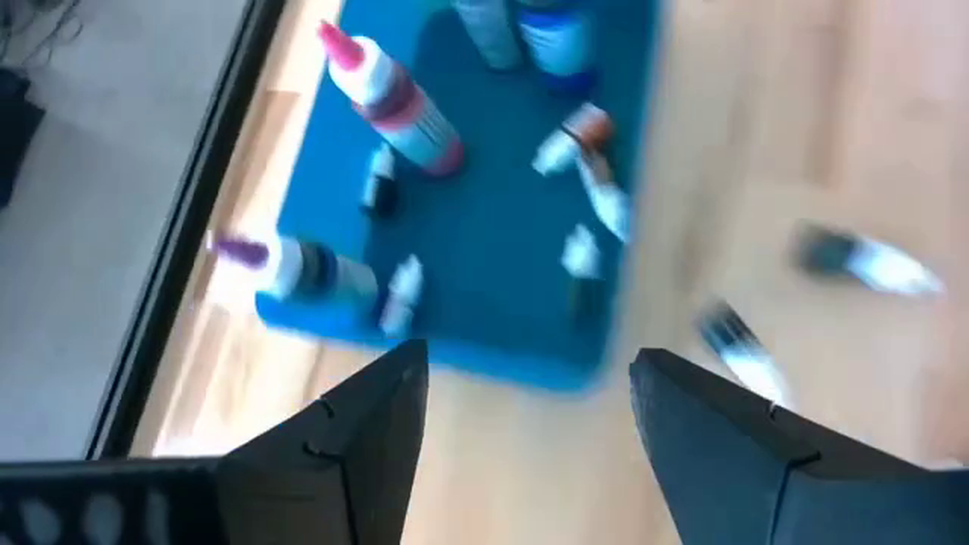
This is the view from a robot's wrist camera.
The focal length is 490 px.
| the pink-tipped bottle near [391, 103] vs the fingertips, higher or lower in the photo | higher |
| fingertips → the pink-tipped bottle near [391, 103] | 198 millimeters |
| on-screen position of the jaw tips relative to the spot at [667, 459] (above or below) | above |
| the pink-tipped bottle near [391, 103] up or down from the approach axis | up |
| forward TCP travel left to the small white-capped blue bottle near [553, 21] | 192 millimeters |
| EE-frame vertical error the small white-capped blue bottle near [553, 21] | up by 95 millimeters |
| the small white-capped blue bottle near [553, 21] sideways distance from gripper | right by 23 millimeters |
